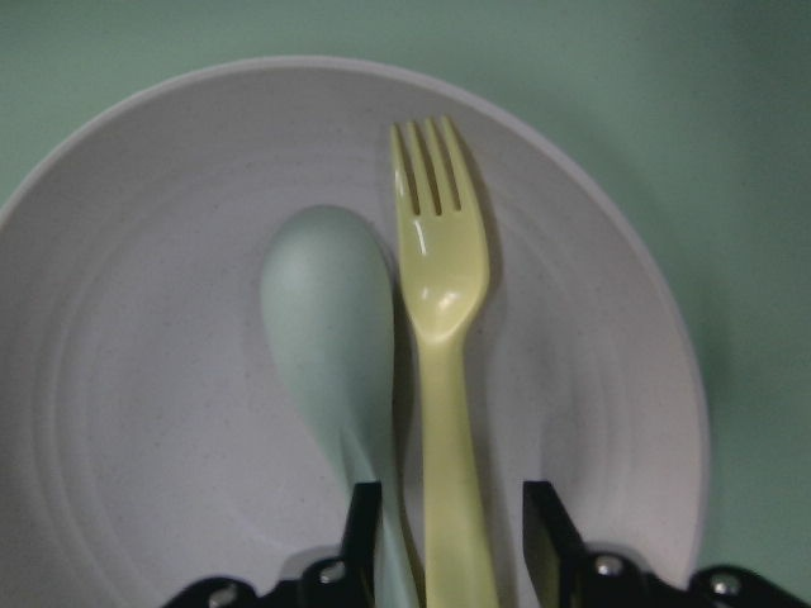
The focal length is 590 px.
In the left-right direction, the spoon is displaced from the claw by thirty-three millimetres to the left.
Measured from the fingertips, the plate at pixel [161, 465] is eighty-eight millimetres away.
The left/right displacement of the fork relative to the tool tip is three millimetres to the left.
